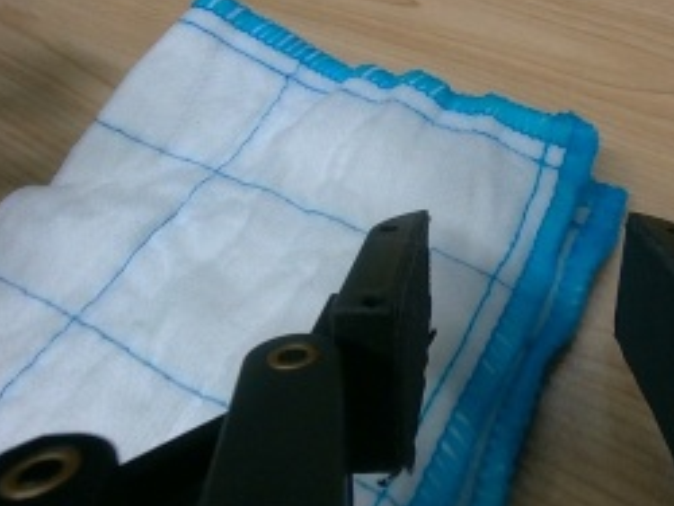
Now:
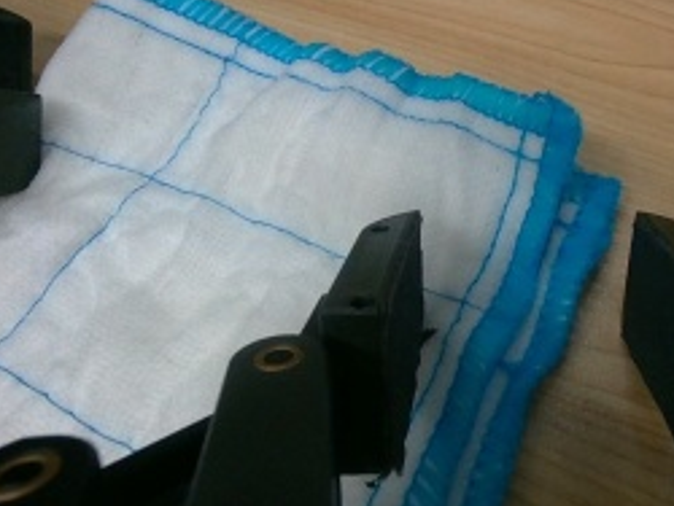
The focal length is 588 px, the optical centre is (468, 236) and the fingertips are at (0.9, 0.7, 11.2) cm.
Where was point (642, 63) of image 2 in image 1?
[650, 88]
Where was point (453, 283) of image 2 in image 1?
[483, 261]
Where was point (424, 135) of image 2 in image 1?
[459, 143]
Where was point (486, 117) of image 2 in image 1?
[513, 130]
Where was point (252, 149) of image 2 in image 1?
[307, 149]
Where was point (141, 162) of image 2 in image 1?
[207, 157]
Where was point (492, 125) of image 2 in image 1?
[518, 137]
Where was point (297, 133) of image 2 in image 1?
[348, 137]
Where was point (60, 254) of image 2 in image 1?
[139, 233]
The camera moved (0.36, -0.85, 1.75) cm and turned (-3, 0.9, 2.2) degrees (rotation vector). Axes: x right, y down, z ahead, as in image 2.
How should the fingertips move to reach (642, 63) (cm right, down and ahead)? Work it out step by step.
In image 1: (650, 88)
Lens distortion: small, but the point shifts too little to triangulate reliably
Depth ≈ 13.7 cm
Right of the camera = (x - centre x) * depth / focal length = (642 - 468) * 13.7 / 588 = 4.1 cm
Down from the camera = (y - centre y) * depth / focal length = (63 - 236) * 13.7 / 588 = -4.0 cm
From the fingertips = (right, down, depth) - fingertips = (4.1, -4.0, 13.7) - (0.9, 0.7, 11.2) = (3.2, -4.7, 2.5) cm
Would closing now pinch that exact spot? no
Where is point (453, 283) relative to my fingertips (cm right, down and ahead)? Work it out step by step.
In image 1: (483, 261)
Lens distortion: small
Corrected for the turn = (483, 261) rotated by (3, -0.9, -2.2) degrees = (474, 230)
Disparity in y = 230 - 283 = -53 px
Pixels from centre = 230 - 236 = -6 px
Depth = (focal length * move down - pixels from centre * move ahead) / disparity = (588 * (-0.85) - (-6) * 1.75) / (-53) = (-499.8 - (-10.5)) / (-53) = -489.3 / (-53) = 9.2 cm
Right of the camera = (x - centre x) * depth / focal length = (453 - 468) * 9.2 / 588 = -0.2 cm
Down from the camera = (y - centre y) * depth / focal length = (283 - 236) * 9.2 / 588 = 0.7 cm
From the fingertips = (right, down, depth) - fingertips = (-0.2, 0.7, 9.2) - (0.9, 0.7, 11.2) = (-1.1, 0.0, -2.0) cm
Would closing now pinch that exact spot? yes
